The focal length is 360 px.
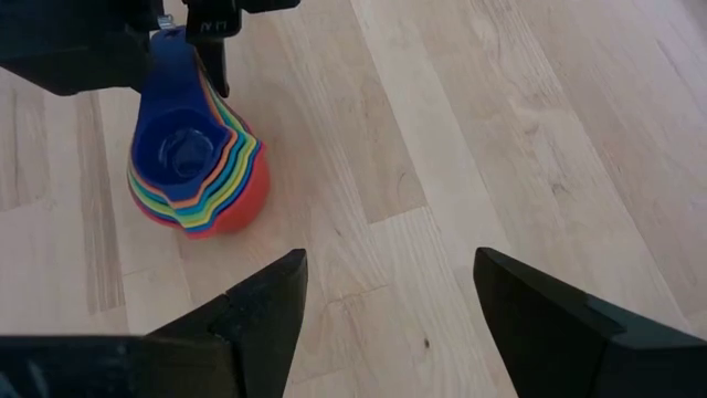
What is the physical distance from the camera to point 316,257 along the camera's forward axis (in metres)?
0.266

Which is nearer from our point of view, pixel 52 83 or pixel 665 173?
pixel 52 83

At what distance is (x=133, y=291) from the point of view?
263 mm

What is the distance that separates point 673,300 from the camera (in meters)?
0.250

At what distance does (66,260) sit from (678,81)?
0.509 m

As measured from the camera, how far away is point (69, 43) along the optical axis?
133 mm

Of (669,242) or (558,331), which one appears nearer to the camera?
(558,331)

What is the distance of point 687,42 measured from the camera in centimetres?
30.3

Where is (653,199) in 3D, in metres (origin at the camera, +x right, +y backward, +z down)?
(0.226, -0.269, -0.001)

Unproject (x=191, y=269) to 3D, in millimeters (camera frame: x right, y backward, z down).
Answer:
(-121, -266, 50)

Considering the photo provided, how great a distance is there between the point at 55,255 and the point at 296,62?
244 mm

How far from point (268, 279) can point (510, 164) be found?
24.7 centimetres

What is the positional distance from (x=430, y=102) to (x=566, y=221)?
0.457ft

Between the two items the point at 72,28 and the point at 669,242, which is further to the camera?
the point at 669,242

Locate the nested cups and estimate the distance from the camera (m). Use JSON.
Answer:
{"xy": [198, 166], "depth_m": 0.226}

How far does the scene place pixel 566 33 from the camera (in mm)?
310

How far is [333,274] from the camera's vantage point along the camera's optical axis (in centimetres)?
26.2

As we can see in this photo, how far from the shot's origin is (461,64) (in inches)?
12.00
